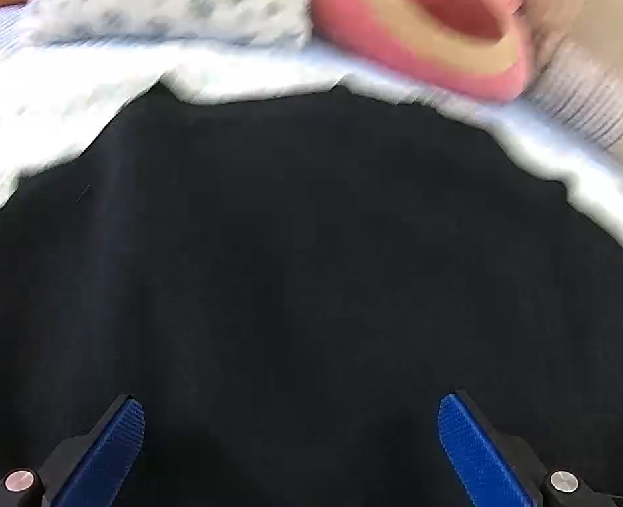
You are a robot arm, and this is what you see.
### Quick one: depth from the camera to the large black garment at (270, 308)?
17.2 centimetres

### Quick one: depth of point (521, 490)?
6.4 centimetres

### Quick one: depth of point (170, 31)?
44.3 centimetres

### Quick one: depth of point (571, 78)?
56.8 centimetres

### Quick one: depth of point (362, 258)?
20.5 centimetres

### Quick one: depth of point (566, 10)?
52.1 centimetres

